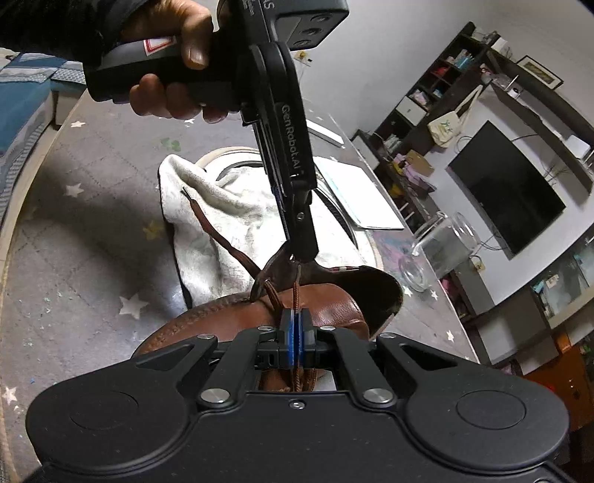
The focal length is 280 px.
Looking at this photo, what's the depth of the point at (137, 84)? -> 135 millimeters.
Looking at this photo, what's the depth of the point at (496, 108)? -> 1815 millimeters.
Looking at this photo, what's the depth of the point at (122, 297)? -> 196 millimeters.
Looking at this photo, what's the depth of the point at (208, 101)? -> 153 millimeters.
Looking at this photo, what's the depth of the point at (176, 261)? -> 248 millimeters.
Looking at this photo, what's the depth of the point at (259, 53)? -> 113 millimeters.
